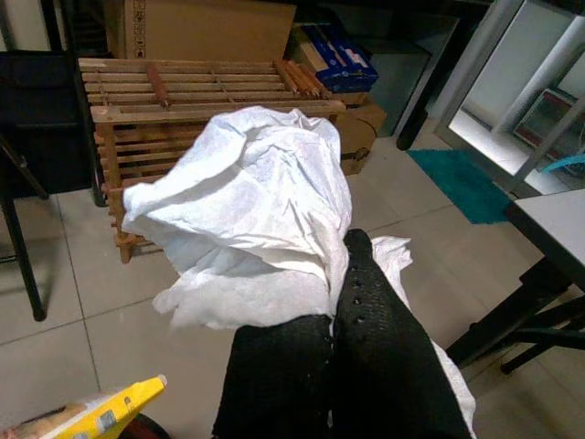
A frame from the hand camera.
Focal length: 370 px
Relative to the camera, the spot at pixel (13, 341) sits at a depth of 31.4 inches.
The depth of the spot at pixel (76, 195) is 42.8 inches.
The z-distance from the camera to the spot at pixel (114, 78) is 31.3 inches.
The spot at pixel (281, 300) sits 2.5 inches from the camera.
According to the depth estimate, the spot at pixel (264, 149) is 3.5 inches from the camera.
